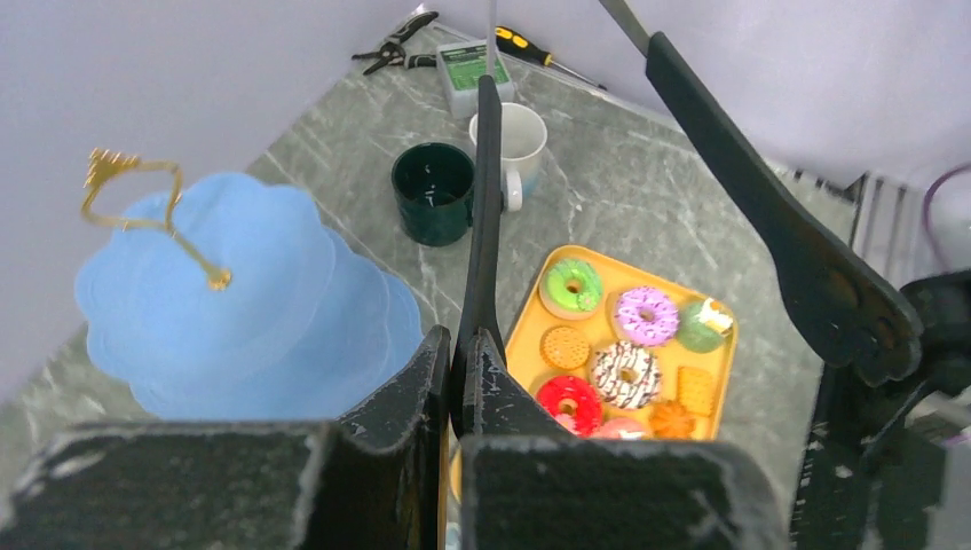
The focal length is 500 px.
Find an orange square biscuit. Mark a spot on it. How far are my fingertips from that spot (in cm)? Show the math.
Where the fingertips would meet: at (463, 336), depth ≈ 14.9 cm
Orange square biscuit: at (696, 380), depth ≈ 50.8 cm
Forward = object depth − fingertip depth = 50.8 − 14.9 = 35.9 cm
Right of the fingertips ≈ 22.5 cm
Down from the fingertips ≈ 8.9 cm
Distance = √(forward² + right² + down²) = √(35.9² + 22.5² + 8.9²) = 43.3 cm
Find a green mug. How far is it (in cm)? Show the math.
Position in the image: (433, 172)
Edges: (432, 142), (432, 245)
Apparent span = 245 − 142 = 103 px
Actual span ≈ 11.4 cm
Depth = focal length × actual span / apparent span = 500 × 11.4 / 103 = 55.3 cm
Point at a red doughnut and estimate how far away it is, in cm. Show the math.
Position in the image: (565, 395)
Edges: (548, 381), (600, 425)
Apparent span = √((600 − 548)² + (425 − 381)²) = 68 px
Actual span ≈ 6.2 cm
Depth = focal length × actual span / apparent span = 500 × 6.2 / 68 = 45.6 cm
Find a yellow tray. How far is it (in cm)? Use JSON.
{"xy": [622, 275], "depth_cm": 57.1}
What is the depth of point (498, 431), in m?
0.07
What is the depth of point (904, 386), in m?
0.50
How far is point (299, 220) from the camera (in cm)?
33.5
